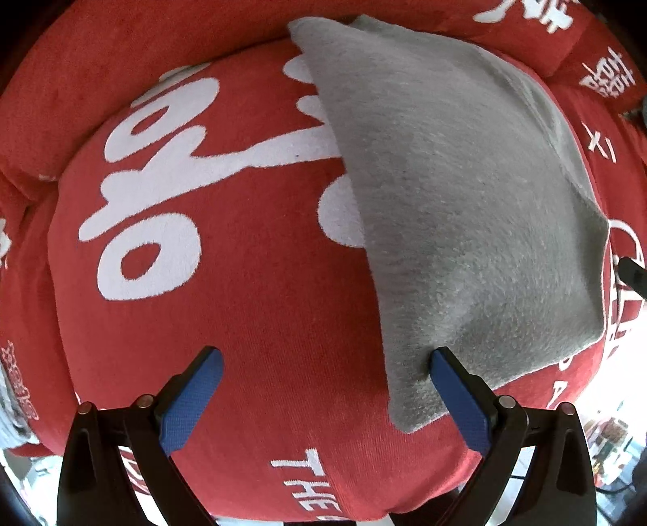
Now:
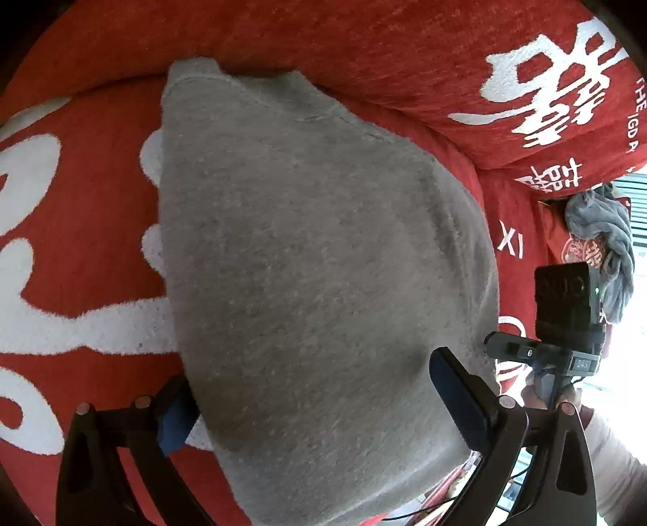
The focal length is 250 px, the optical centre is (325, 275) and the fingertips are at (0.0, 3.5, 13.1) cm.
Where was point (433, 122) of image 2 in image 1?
[471, 31]
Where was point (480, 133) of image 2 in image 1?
[507, 28]
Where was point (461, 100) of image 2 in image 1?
[472, 2]
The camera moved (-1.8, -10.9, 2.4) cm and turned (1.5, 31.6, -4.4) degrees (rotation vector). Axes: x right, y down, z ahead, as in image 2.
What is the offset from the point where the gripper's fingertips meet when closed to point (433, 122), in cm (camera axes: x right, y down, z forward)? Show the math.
Match in image 1: (471, 31)
Lens distortion: too large to triangulate
Depth ≈ 17.0 cm
Right of the camera ≈ 9.3 cm
Down from the camera ≈ -13.1 cm
Offset = (right, down, depth) - fingertips = (9.3, -13.1, 17.0) - (0.0, 3.5, 13.1) = (9.3, -16.6, 3.9) cm
If I closed now, would that point be between the fingertips? no
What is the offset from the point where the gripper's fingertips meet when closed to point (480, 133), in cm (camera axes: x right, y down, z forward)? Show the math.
Match in image 1: (507, 28)
Lens distortion: too large to triangulate
Depth ≈ 16.6 cm
Right of the camera ≈ 14.0 cm
Down from the camera ≈ -12.9 cm
Offset = (right, down, depth) - fingertips = (14.0, -12.9, 16.6) - (0.0, 3.5, 13.1) = (14.0, -16.4, 3.5) cm
If I closed now, would that point be between the fingertips? no
